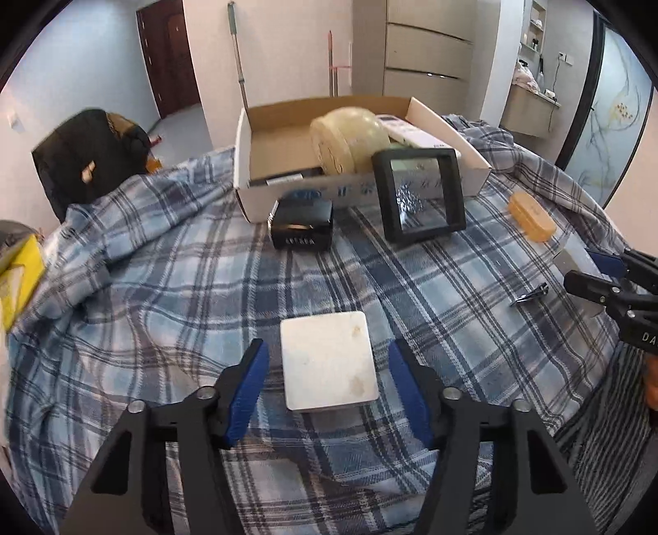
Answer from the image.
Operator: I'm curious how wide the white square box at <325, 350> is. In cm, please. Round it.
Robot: 4
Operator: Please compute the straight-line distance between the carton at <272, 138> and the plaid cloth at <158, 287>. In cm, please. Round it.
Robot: 22
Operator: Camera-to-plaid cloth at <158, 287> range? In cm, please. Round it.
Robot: 17
